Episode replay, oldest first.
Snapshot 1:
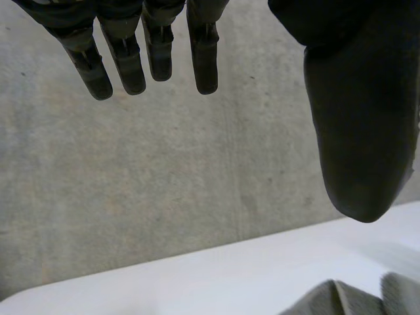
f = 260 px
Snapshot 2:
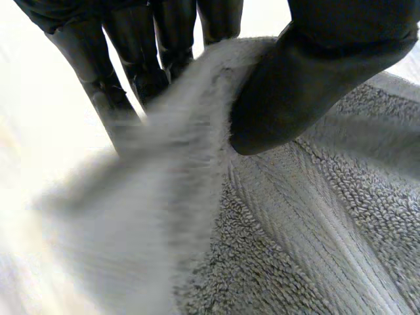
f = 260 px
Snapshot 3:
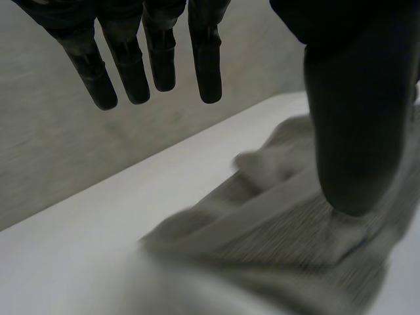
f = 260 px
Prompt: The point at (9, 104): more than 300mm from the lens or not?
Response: Yes

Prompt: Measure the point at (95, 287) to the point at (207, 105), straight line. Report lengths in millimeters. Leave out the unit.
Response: 607

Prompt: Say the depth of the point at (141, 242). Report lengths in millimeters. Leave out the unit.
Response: 362

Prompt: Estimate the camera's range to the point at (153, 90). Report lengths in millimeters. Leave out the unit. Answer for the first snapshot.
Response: 609

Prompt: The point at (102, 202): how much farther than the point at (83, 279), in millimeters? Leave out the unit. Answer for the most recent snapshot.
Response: 190

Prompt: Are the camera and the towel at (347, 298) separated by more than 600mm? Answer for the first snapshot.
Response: No

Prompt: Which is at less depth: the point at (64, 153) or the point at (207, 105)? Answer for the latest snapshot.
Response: point at (64, 153)

